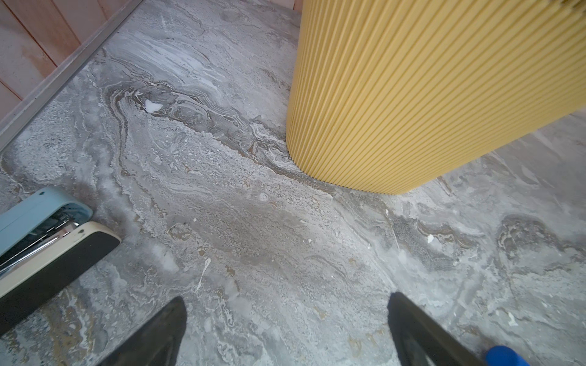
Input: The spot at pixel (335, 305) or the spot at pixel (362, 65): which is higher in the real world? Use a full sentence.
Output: Of the spot at pixel (335, 305) and the spot at pixel (362, 65), the spot at pixel (362, 65) is higher.
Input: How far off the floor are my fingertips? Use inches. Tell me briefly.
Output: The tool tip's height over the floor is 4.7 in.
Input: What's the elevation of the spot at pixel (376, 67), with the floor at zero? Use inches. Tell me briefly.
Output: The spot at pixel (376, 67) is 6.0 in above the floor.
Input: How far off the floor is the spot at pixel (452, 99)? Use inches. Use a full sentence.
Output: Measured up from the floor, the spot at pixel (452, 99) is at 5.9 in.
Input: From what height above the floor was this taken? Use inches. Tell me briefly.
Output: The camera is 8.9 in above the floor.
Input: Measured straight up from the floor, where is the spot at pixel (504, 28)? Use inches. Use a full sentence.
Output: Relative to the floor, the height of the spot at pixel (504, 28) is 7.4 in.
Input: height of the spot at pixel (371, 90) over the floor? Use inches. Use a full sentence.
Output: Relative to the floor, the height of the spot at pixel (371, 90) is 5.5 in.
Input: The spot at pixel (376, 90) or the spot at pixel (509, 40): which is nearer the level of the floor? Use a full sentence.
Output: Of the spot at pixel (376, 90) and the spot at pixel (509, 40), the spot at pixel (376, 90) is lower.
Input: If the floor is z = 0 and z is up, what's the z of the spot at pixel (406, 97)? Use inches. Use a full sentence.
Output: Relative to the floor, the height of the spot at pixel (406, 97) is 5.6 in.
